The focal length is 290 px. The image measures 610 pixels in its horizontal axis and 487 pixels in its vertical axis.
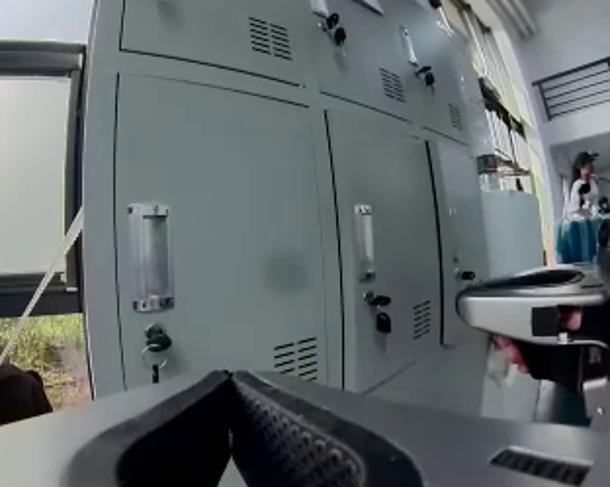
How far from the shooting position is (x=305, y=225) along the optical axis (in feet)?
1.25

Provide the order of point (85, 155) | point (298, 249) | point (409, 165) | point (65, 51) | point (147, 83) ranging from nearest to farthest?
1. point (85, 155)
2. point (147, 83)
3. point (298, 249)
4. point (409, 165)
5. point (65, 51)

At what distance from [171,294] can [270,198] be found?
16.1 cm

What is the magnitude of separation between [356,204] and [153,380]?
1.158 feet

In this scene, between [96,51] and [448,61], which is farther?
[448,61]

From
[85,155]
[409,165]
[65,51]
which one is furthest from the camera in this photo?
[65,51]

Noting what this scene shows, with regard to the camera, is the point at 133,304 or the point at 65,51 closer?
the point at 133,304

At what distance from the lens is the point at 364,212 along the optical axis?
1.481 ft

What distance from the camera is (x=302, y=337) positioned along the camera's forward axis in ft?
1.21

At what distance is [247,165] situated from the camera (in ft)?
1.09

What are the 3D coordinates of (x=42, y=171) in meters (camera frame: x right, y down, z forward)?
(-0.871, -0.246, 0.720)

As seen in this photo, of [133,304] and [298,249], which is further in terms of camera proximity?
[298,249]

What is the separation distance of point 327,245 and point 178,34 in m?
0.33

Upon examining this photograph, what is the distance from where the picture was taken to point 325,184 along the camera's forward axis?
40.8 cm

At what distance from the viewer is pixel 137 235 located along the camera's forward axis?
0.818 ft

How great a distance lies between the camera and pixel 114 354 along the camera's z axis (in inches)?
9.03

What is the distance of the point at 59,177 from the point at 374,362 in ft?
3.48

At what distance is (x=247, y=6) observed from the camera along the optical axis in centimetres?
34.9

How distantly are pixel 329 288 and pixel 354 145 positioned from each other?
0.22m

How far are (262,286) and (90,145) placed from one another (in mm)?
239

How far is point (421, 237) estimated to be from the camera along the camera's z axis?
559 mm

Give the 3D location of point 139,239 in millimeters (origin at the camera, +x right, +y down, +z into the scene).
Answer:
(-156, -3, 250)

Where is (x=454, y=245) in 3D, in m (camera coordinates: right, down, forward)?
(0.318, 0.006, 0.628)
